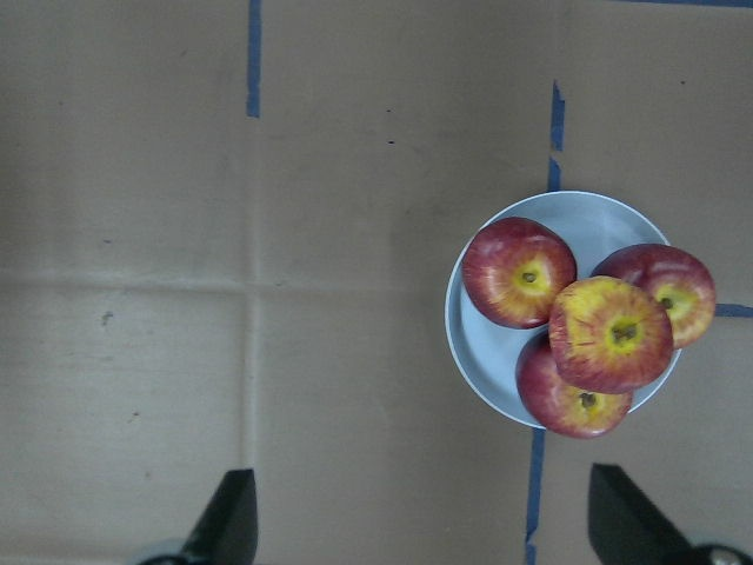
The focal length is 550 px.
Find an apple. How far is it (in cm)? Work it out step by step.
Position in the image: (519, 264)
Edges: (485, 315), (545, 226)
Apparent size = √((545 - 485)² + (315 - 226)²) = 107 px
Real size ≈ 7.3 cm
Distance = focal length × real size / apparent size = 550 × 7.3 / 107 = 37.5 cm
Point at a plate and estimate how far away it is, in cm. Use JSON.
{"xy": [594, 223], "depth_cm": 42.5}
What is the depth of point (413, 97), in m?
0.425
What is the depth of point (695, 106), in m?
0.424
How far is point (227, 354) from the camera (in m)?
0.447
